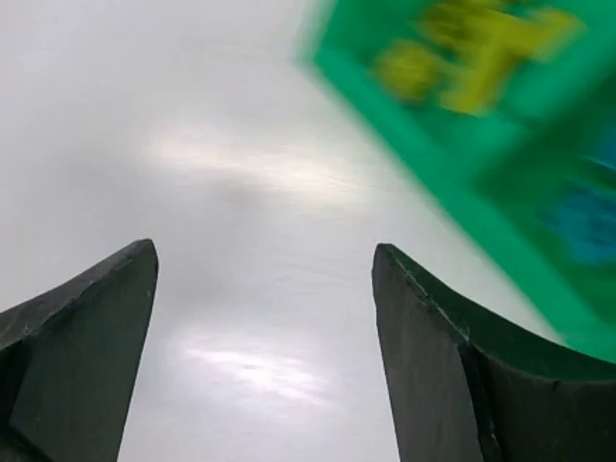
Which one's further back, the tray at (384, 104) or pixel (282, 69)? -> pixel (282, 69)
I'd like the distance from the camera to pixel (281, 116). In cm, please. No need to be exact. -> ~39cm
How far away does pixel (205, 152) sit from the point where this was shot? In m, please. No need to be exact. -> ~0.40m
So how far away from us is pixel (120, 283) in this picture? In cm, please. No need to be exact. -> ~12cm
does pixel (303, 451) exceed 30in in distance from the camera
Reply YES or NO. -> NO
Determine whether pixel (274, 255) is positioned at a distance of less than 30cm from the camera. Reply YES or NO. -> NO
